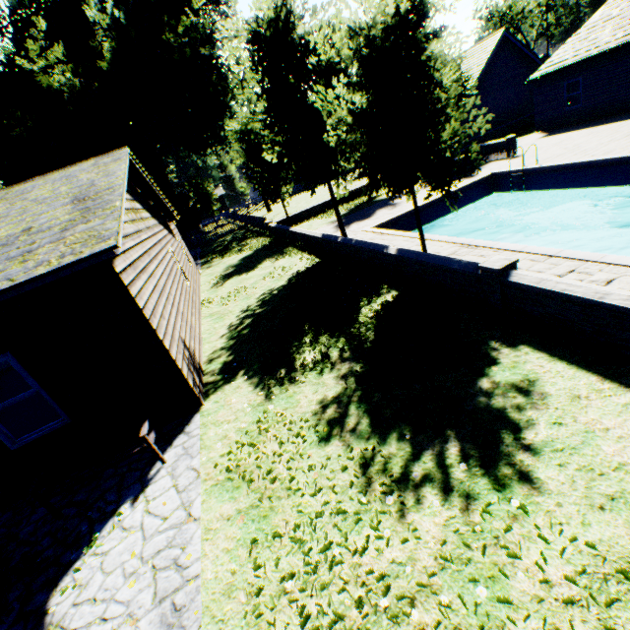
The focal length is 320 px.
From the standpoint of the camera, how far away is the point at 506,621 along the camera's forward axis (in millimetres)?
2445

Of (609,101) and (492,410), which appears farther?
(609,101)

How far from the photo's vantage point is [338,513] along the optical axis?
11.8 feet

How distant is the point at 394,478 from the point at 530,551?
138 centimetres

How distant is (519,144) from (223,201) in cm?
5885

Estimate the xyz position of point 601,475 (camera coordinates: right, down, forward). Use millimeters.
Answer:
(2795, 1568, 3068)

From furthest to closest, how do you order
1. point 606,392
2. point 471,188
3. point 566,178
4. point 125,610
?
point 471,188
point 566,178
point 606,392
point 125,610

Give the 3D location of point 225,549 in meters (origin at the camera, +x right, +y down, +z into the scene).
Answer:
(-1.05, 2.77, 3.71)

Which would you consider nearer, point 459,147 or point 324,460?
point 324,460

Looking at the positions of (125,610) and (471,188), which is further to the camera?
(471,188)

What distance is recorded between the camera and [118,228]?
13.8 feet

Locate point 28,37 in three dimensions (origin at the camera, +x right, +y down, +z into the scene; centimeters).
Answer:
(-2838, -2741, 3116)

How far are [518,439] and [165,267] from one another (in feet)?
31.8

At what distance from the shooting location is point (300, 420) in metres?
5.14

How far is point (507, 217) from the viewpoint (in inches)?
656

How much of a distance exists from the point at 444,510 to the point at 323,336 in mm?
4463

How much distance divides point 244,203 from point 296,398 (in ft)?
250

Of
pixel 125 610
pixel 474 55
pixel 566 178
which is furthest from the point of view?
pixel 474 55

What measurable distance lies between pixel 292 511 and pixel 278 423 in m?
1.59

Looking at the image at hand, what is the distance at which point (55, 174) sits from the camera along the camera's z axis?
8.67 m

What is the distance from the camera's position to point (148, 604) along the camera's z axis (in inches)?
137

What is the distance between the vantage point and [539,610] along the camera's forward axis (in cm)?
244

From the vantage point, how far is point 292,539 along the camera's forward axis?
11.4 feet
